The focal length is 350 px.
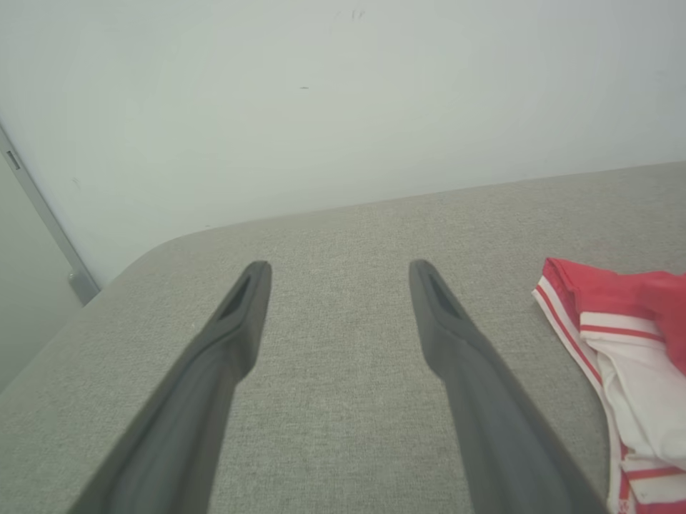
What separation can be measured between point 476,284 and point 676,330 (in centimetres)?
13.5

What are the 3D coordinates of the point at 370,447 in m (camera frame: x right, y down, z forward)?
(0.016, 0.112, 0.206)

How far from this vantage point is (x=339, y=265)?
1.203 ft

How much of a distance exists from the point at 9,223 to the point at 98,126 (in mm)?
275

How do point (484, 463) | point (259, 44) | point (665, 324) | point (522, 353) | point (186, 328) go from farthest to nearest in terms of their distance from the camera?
1. point (259, 44)
2. point (186, 328)
3. point (522, 353)
4. point (665, 324)
5. point (484, 463)

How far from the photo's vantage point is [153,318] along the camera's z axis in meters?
0.363

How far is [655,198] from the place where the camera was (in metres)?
0.362

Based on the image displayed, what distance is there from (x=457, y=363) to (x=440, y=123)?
615 mm

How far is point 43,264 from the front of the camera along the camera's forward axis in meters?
0.772

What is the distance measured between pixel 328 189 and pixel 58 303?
0.677 meters

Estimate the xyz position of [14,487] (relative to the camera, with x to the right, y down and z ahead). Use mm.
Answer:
(-225, 159, 234)

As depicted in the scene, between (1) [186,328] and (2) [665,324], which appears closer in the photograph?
(2) [665,324]

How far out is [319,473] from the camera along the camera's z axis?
20.1 cm

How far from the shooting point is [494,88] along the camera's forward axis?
57.3 centimetres

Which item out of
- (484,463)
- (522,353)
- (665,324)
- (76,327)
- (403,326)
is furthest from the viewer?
(76,327)

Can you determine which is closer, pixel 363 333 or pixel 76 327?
pixel 363 333

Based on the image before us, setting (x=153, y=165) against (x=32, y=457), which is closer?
(x=32, y=457)

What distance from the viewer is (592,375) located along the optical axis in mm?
208

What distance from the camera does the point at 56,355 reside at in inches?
14.18

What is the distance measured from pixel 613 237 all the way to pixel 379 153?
1.383 feet

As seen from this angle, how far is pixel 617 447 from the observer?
0.173m

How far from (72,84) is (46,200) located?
0.963 ft

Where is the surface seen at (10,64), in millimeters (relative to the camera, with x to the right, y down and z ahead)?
(-614, -355, 614)
